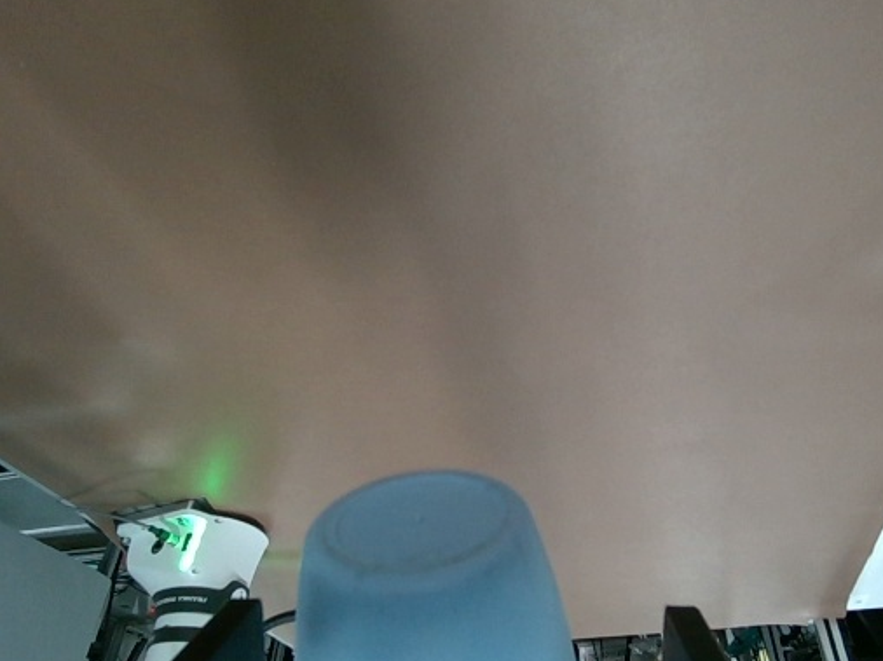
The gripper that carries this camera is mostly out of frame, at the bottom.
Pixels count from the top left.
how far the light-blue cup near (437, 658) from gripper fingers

0.3 in

